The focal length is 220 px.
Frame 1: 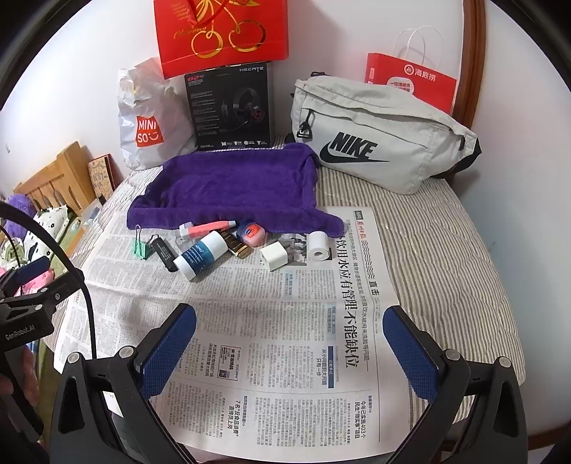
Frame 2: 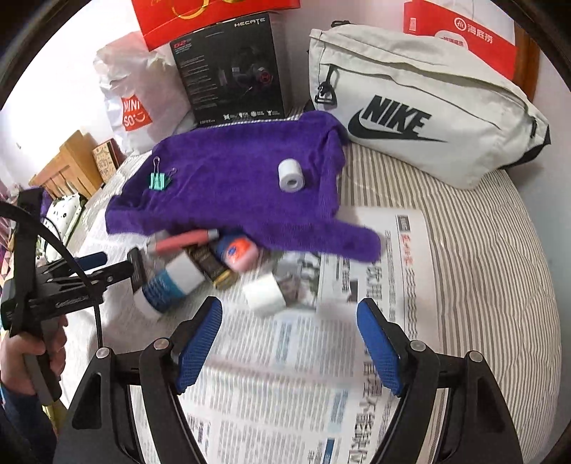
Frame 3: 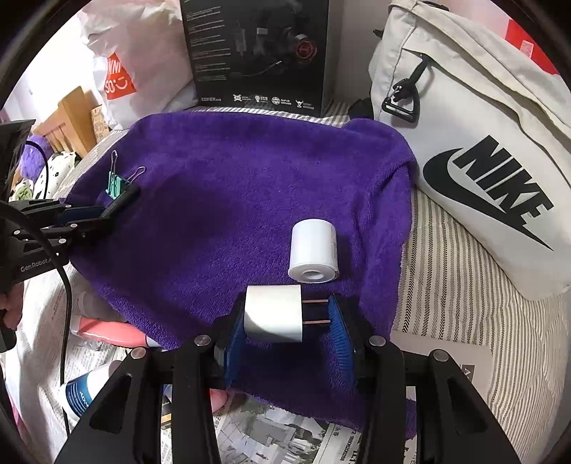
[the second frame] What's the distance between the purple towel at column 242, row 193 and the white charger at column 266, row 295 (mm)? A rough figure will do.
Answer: 152 millimetres
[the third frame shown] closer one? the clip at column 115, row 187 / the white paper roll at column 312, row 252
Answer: the white paper roll
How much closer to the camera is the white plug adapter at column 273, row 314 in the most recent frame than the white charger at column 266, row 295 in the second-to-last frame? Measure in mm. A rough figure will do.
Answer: 76 millimetres
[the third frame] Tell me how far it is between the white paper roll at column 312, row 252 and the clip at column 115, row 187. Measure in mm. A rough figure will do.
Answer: 222 millimetres
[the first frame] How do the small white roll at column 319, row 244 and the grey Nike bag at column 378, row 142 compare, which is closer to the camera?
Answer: the small white roll
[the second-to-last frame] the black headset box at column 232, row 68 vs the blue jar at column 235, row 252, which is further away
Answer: the black headset box
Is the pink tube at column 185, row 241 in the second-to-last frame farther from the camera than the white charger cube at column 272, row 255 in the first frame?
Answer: no
